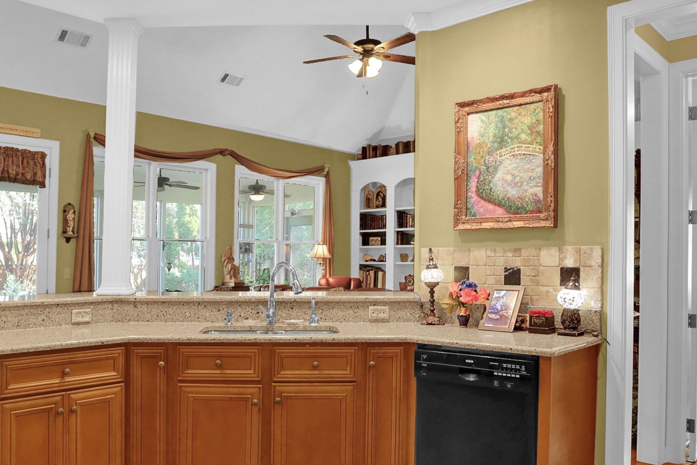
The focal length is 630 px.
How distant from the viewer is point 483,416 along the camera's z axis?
3.06 metres

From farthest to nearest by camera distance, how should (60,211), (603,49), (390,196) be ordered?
(390,196) > (60,211) > (603,49)

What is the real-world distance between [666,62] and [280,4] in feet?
8.07

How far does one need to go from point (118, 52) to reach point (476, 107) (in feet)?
7.47

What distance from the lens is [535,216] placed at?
11.9ft

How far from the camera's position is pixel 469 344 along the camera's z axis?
3.11 m

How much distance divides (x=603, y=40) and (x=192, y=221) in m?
5.12

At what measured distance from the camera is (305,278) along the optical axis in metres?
8.75

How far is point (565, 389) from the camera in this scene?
10.0 feet

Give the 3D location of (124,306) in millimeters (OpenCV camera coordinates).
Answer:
(-1374, 449, 3697)

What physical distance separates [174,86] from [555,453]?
5.42m

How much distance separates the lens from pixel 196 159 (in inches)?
288

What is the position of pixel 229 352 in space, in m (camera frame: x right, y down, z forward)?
(-0.62, 0.63, 3.20)

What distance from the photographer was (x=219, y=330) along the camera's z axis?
3.52 m

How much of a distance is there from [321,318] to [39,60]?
401 centimetres

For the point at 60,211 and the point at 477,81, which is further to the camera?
the point at 60,211

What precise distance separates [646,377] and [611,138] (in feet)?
5.54

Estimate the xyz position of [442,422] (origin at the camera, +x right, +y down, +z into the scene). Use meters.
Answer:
(0.46, 0.96, 3.17)

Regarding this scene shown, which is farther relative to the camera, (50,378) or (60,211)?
(60,211)

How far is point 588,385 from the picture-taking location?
3318 millimetres

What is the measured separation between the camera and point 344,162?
9208 millimetres

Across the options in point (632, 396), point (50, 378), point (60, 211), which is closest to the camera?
point (50, 378)

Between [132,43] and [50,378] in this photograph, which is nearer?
[50,378]
